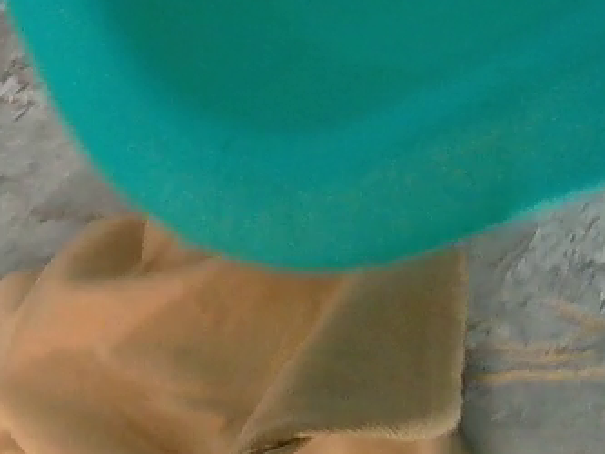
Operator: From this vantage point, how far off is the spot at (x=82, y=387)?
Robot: About 22.0 cm.
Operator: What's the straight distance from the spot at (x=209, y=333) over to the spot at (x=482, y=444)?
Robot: About 7.7 cm.
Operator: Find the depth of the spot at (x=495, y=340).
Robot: About 17.4 cm.
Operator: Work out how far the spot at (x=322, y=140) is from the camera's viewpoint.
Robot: About 6.8 cm.
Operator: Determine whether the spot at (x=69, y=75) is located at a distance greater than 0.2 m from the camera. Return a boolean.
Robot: False
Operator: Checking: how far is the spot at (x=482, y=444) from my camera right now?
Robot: About 18.2 cm.
